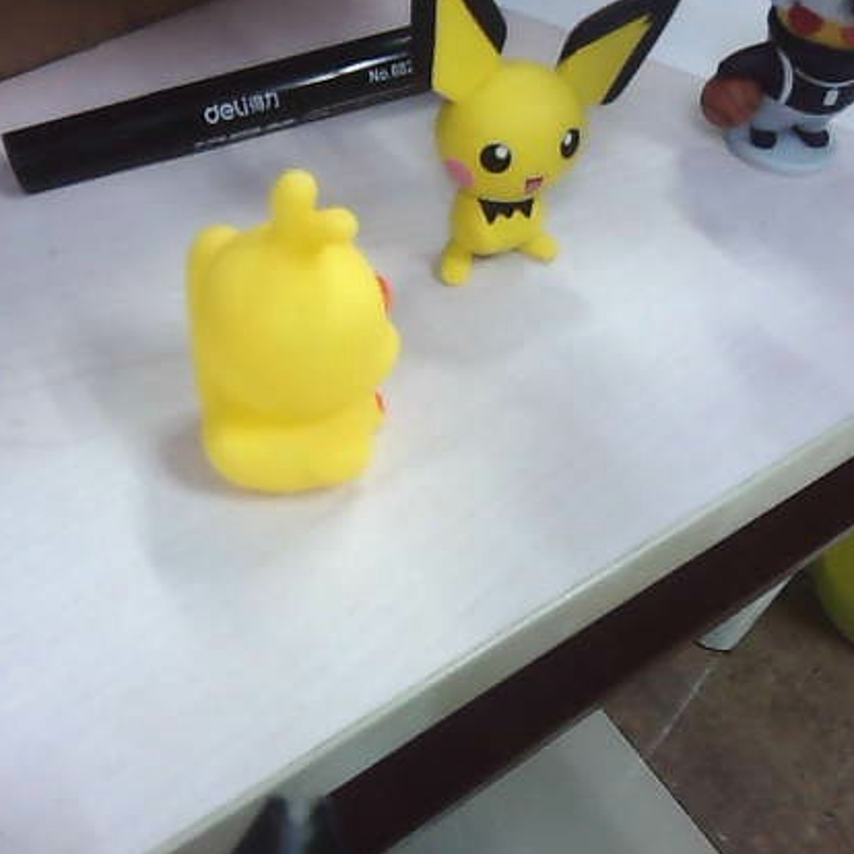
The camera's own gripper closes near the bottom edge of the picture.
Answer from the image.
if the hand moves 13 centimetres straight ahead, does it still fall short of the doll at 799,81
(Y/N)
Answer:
Y.
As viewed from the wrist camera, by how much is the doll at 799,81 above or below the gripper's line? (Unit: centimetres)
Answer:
up by 4.6
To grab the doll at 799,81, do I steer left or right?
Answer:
right
